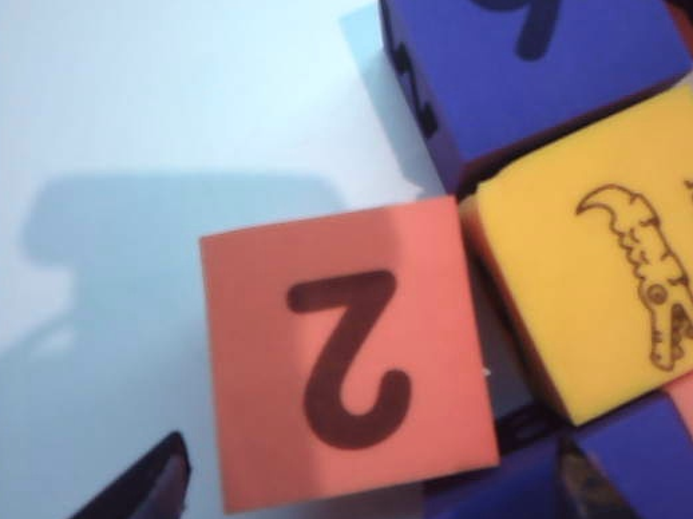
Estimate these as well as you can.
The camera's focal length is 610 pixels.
> How far the fingers are from the orange block @ column 349, row 376?
0.019 m
